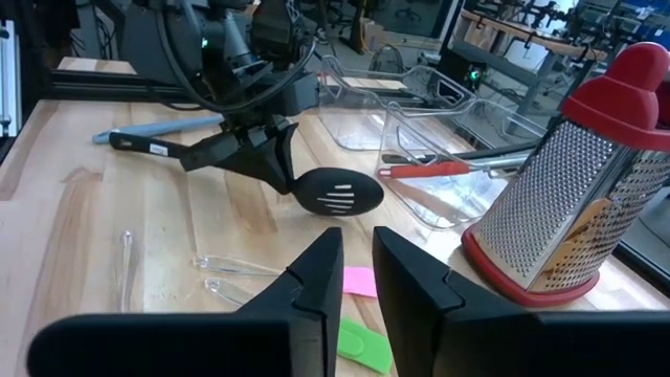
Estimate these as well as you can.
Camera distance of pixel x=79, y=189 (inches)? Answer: About 14.4 inches
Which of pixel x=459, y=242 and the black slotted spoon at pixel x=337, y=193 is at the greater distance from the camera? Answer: Pixel x=459, y=242
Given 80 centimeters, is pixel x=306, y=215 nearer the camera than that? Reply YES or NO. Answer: YES
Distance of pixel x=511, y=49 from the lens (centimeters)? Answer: About 344.2 centimeters
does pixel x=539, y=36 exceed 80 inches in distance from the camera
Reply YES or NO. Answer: YES
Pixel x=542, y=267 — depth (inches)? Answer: About 13.3 inches
